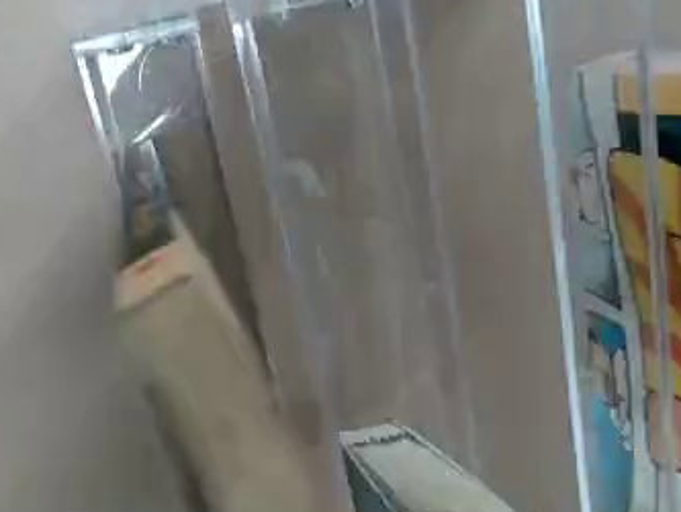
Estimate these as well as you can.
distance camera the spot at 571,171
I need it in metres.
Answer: Somewhere near 0.154 m.
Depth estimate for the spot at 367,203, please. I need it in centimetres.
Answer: Maybe 32.5 cm.
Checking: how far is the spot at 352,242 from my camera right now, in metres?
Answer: 0.329 m, roughly.
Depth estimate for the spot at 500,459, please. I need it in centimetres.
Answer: Estimated at 36.6 cm.
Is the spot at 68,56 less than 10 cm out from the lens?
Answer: no
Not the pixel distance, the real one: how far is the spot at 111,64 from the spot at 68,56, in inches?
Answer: My estimate is 0.6 in.
